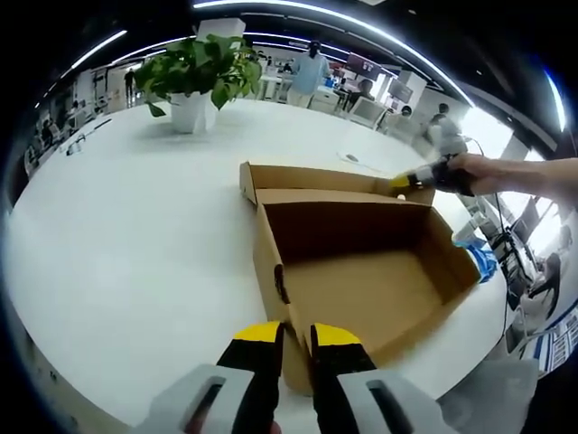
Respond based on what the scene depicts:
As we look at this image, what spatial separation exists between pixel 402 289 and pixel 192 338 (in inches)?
10.52

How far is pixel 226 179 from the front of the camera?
315 mm

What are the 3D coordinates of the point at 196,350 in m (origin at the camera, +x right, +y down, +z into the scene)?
(-0.100, 0.113, 0.142)

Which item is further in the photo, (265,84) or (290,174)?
(265,84)

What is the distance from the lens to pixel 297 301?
0.19 meters

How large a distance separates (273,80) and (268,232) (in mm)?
3190

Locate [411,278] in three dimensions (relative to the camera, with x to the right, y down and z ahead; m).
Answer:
(0.174, 0.066, 0.250)

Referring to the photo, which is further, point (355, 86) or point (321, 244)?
point (355, 86)

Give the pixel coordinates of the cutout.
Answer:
[283,282]

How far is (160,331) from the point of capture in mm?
140

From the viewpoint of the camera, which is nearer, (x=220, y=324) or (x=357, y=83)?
(x=220, y=324)

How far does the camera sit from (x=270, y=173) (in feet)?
0.96

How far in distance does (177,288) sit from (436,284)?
377 mm

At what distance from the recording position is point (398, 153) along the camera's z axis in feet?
2.49

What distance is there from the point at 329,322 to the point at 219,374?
0.484 feet

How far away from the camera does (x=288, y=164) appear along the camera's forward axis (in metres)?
0.40

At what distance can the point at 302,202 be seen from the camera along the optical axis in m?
0.17

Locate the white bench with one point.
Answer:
[117,226]

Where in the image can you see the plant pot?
(188, 108)

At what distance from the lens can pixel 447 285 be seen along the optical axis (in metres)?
0.23
